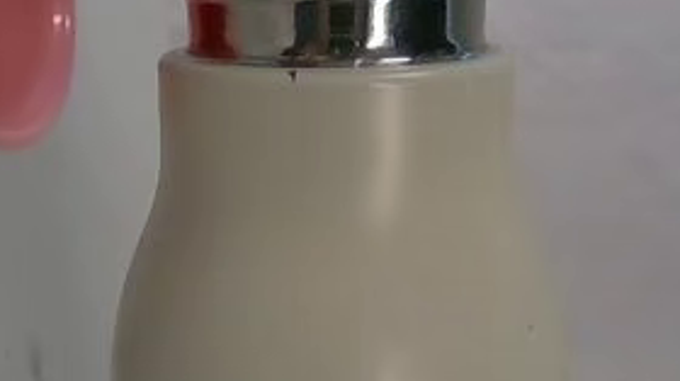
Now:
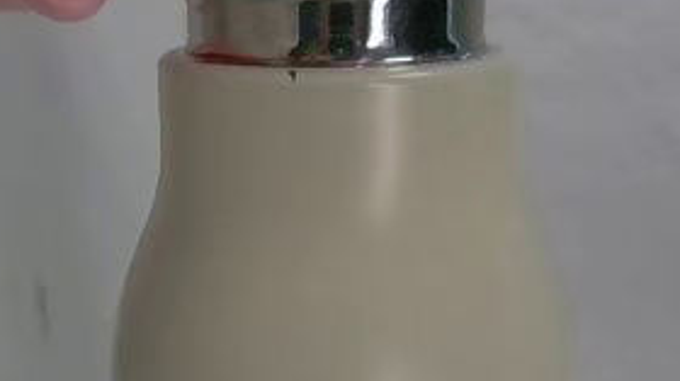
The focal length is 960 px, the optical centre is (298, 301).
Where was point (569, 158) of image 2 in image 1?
[555, 188]
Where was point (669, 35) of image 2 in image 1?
[647, 62]
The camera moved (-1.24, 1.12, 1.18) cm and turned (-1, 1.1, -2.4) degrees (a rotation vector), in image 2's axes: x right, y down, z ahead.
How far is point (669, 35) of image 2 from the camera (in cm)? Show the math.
In image 1: (647, 62)
Lens distortion: small
With the camera's turn undone = (647, 62) rotated by (1, -1.1, 2.4) degrees = (638, 60)
Shift in x = 638 − 669 = -31 px
Pixels from centre = 638 − 298 = 340 px
Depth = (focal length × move right − pixels from centre × move ahead) ÷ shift = (960 × (-1.24) − 340 × 1.18) ÷ (-31) = (-1190.4 − 401.2) ÷ (-31) = -1591.6 ÷ (-31) = 51.3 cm
